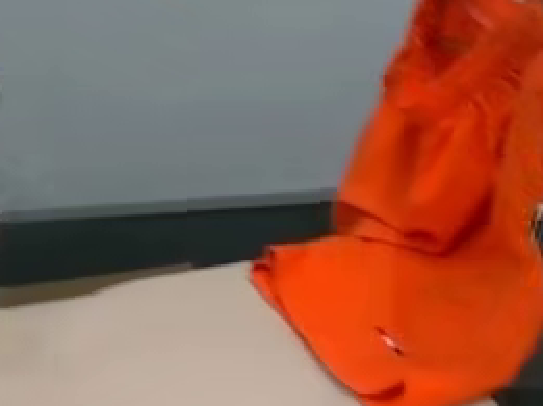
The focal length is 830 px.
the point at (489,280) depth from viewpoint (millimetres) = 649
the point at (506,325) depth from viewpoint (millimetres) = 583
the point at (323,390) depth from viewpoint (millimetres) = 570
